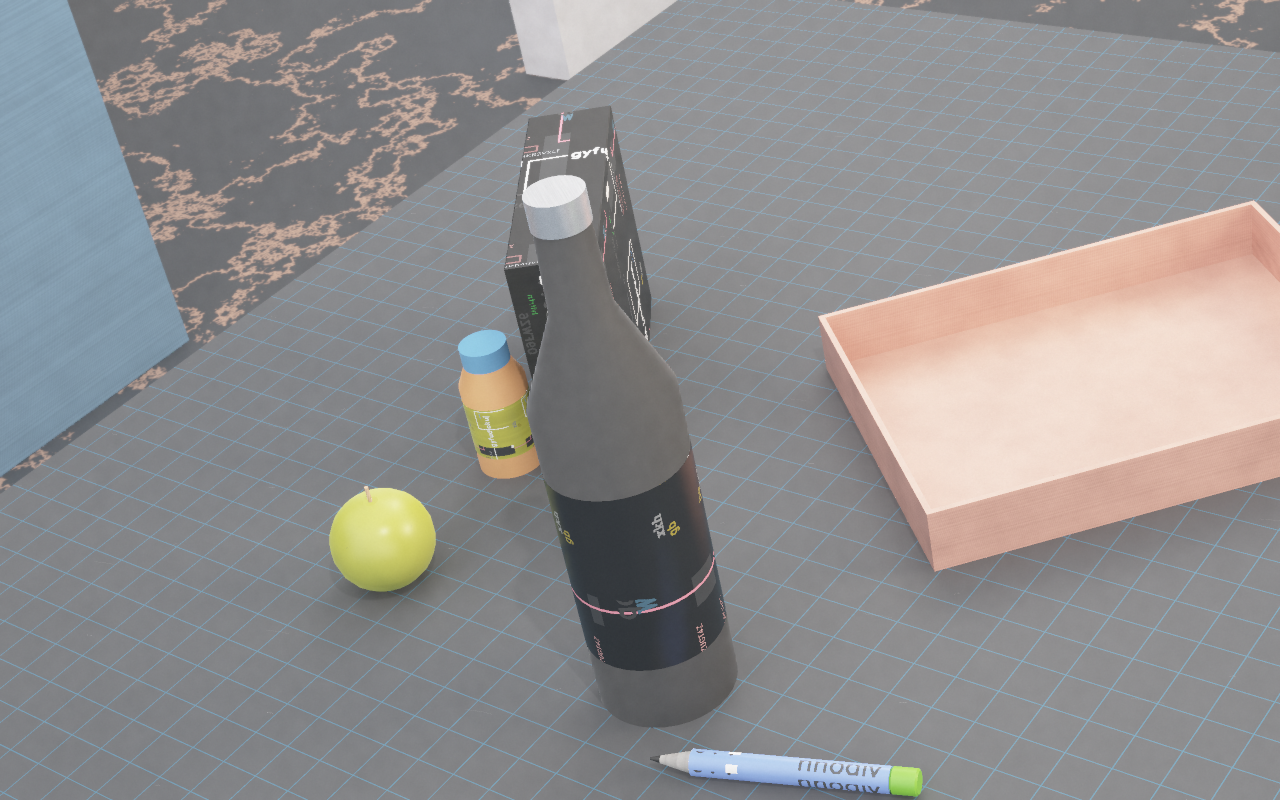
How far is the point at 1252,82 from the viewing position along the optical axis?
1.558 m

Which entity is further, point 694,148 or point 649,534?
point 694,148

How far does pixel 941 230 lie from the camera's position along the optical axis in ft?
4.800

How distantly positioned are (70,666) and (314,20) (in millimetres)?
3114

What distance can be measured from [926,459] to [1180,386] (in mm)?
161

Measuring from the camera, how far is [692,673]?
108.0cm

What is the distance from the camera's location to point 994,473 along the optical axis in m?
1.217

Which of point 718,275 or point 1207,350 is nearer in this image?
point 1207,350

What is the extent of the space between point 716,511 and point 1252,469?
0.307 metres

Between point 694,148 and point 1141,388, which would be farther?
point 694,148

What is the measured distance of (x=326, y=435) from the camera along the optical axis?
1390 millimetres

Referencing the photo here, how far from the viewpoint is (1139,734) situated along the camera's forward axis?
102.8 centimetres

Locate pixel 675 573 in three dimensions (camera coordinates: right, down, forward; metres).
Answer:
(0.018, 0.087, 1.045)

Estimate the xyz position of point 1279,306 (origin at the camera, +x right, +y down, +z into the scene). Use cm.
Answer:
(39.9, -5.8, 130.4)

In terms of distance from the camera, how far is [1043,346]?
1316mm

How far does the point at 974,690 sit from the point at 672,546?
178 mm

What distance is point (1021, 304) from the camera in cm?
134.5
